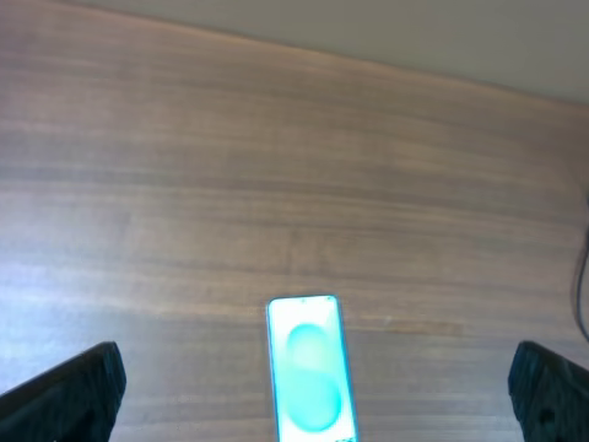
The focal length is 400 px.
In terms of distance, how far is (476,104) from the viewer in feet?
1.865

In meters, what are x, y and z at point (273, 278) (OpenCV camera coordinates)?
(-0.021, 0.057, 0.403)

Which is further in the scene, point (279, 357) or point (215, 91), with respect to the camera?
point (215, 91)

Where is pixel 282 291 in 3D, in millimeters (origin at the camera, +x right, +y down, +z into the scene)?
(-11, 70, 399)

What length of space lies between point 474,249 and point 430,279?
2.96 inches

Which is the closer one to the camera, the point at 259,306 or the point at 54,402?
the point at 54,402

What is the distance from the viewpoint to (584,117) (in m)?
0.605

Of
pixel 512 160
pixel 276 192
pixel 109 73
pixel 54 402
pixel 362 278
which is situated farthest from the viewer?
pixel 512 160

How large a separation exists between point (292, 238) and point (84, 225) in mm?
203

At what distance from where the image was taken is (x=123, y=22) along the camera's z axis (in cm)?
51.6

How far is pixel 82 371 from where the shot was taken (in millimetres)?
82

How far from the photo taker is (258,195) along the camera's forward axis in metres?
0.441

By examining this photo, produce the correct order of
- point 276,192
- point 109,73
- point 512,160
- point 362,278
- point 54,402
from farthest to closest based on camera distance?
point 512,160, point 109,73, point 276,192, point 362,278, point 54,402

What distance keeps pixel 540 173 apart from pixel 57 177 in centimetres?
59.5

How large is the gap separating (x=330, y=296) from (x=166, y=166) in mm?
224

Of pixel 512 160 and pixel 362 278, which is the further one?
pixel 512 160

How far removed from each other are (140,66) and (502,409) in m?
0.553

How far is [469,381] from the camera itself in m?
0.389

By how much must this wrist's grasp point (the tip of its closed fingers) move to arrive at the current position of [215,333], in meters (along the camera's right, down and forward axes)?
(-0.077, 0.069, 0.275)

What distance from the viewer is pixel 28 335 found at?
345 mm

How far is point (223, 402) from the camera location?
1.137 feet

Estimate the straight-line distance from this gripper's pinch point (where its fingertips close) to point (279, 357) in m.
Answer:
0.287

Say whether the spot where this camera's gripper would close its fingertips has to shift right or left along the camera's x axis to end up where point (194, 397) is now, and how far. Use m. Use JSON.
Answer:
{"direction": "left", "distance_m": 0.090}

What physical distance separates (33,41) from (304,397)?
0.497 metres

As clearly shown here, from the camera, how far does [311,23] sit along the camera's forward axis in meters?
0.525

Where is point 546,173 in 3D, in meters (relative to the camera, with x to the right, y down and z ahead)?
(0.355, -0.066, 0.535)

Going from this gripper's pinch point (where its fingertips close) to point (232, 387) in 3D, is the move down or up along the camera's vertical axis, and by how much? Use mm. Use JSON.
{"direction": "down", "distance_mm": 113}
